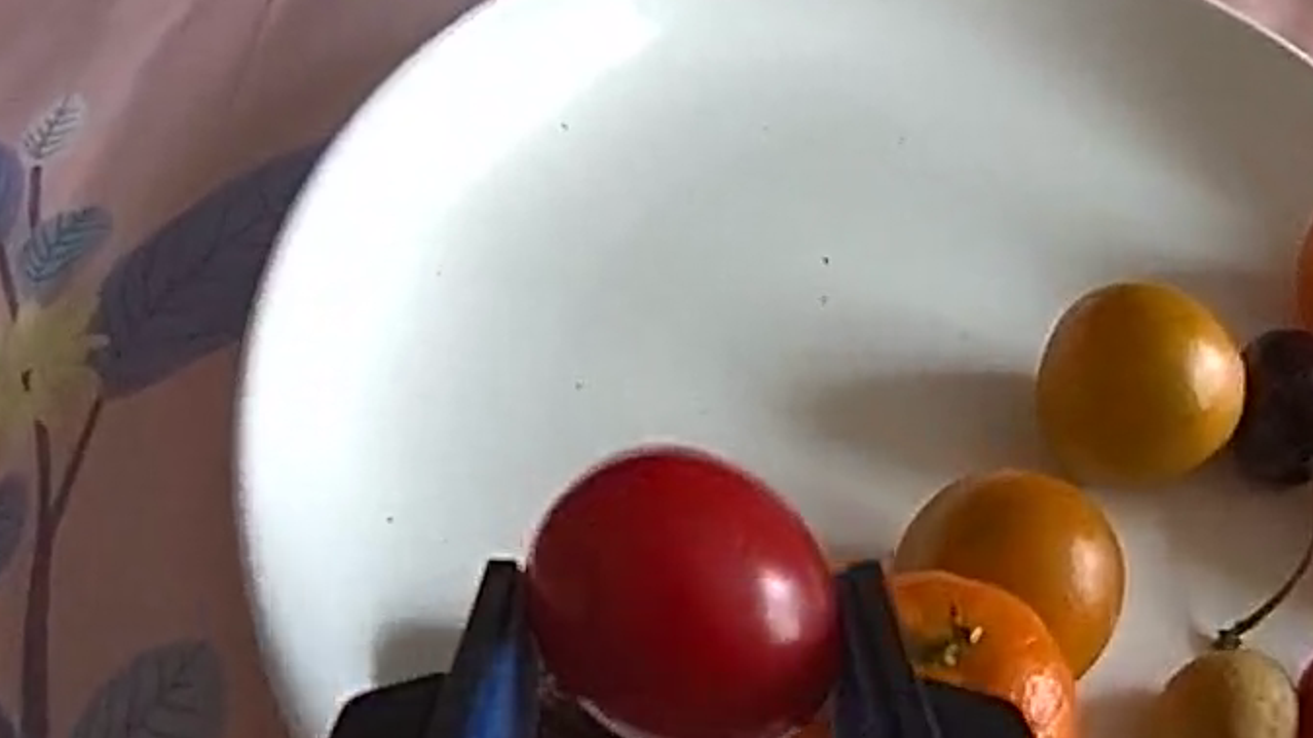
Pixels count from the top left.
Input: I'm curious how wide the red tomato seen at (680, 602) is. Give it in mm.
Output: 32 millimetres
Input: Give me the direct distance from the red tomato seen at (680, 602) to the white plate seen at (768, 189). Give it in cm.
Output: 15.0 centimetres
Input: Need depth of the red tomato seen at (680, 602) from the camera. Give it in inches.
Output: 4.1 inches
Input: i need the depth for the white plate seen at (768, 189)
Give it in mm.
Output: 246 millimetres
